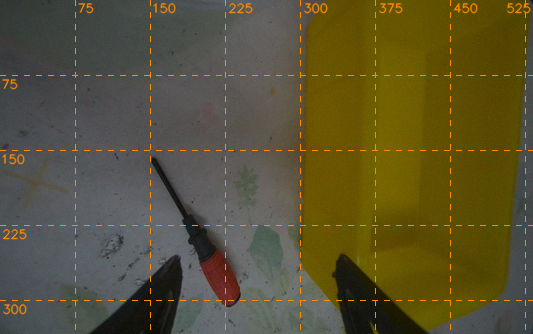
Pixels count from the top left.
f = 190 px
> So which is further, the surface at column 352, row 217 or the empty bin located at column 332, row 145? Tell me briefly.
The empty bin located at column 332, row 145, by depth.
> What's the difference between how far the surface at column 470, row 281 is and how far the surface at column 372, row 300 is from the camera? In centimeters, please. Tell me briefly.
About 10.2 centimeters further away.
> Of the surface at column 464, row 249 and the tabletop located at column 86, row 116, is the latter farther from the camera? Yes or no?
no
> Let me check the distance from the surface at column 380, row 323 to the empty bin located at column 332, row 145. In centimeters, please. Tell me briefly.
roughly 9.6 centimeters
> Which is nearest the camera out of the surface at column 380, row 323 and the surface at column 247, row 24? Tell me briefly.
The surface at column 380, row 323, it seems.
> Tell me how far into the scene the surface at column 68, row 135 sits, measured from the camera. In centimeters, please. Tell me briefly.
Roughly 12.4 centimeters from the viewpoint.
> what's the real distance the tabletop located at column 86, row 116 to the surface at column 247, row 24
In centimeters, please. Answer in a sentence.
I'd say 13.6 centimeters.
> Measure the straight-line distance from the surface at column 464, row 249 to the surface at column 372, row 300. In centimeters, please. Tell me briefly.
20.7 centimeters or so.
